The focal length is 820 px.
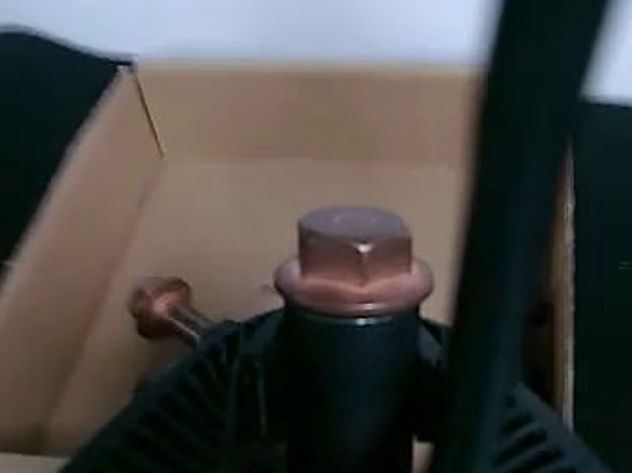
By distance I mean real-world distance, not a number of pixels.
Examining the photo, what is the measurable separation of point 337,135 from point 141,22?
0.356 ft

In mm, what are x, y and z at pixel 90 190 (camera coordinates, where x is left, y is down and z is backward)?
(77, -16, -289)

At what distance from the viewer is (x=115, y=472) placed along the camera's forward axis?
0.093 meters

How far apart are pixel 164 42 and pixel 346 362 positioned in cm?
28.3

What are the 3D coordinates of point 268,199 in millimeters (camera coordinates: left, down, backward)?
(18, -15, -321)

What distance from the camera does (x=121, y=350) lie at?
0.282 meters

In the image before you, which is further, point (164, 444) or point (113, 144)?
point (113, 144)

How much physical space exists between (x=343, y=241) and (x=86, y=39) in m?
0.299

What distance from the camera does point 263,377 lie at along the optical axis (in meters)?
0.114

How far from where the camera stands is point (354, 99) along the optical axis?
0.299 m

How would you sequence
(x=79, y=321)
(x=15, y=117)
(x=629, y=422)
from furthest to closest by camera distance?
1. (x=15, y=117)
2. (x=79, y=321)
3. (x=629, y=422)

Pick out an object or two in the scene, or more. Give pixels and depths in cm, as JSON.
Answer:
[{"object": "sleeved bolt", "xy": [352, 382], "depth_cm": 10.9}, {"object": "cardboard box", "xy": [337, 126], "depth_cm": 30.8}]

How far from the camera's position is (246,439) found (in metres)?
0.107

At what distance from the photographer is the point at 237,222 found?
316 millimetres

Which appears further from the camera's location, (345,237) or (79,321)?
(79,321)

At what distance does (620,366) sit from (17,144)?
0.872ft

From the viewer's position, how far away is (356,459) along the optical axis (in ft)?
0.371

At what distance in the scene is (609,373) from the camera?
24.7 cm
